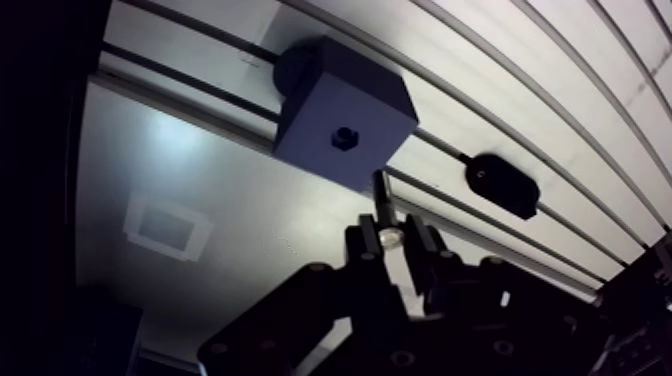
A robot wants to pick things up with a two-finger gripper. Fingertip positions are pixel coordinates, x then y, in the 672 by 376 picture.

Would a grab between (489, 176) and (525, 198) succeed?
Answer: No

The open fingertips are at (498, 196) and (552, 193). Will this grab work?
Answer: No

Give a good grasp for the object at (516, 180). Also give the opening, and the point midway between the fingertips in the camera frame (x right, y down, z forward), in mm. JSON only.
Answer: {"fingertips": [[490, 207], [527, 166]], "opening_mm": 62, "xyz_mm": [193, -4, 364]}

